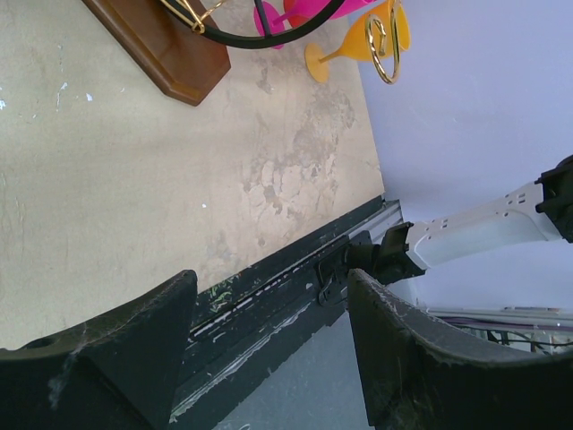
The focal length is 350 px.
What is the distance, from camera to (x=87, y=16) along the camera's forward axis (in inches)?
13.38

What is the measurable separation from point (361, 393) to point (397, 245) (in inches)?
12.26

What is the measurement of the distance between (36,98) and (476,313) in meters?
0.904

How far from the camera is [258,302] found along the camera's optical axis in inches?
18.90

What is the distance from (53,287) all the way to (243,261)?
0.739 feet

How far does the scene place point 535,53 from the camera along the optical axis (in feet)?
2.061

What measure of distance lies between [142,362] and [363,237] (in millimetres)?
660

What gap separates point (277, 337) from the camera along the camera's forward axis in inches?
19.43

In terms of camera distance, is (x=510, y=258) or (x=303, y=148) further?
(x=510, y=258)

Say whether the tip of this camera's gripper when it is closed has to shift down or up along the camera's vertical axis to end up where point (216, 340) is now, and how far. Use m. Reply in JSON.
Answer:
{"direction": "down", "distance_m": 0.124}

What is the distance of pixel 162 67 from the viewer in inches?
15.03

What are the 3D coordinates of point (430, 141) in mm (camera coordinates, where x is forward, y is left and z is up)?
(785, -315, 174)

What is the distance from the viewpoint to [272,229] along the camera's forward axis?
1.710 ft

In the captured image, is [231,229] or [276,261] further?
[276,261]

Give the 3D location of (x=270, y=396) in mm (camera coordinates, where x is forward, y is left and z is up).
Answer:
(473, 28, -244)

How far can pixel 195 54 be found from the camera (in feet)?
1.377

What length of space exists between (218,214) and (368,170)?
0.447 meters

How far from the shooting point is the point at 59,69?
1.037 ft

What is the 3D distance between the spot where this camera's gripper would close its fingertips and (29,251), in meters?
0.251

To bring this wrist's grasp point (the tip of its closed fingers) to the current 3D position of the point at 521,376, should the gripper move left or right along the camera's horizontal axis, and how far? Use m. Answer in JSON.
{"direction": "right", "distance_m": 0.037}

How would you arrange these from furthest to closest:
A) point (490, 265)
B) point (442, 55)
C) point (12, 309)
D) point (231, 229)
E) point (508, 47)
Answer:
point (490, 265) → point (442, 55) → point (508, 47) → point (231, 229) → point (12, 309)

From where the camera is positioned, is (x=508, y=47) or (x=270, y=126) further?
(x=508, y=47)

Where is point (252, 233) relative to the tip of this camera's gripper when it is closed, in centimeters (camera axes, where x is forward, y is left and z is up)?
(33.9, 4.6, 0.3)

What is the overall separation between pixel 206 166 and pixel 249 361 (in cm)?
25.7

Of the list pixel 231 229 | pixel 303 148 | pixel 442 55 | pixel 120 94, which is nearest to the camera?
pixel 120 94

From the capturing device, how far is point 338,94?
0.714 meters

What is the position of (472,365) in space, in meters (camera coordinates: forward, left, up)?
(0.049, -0.026, -0.021)
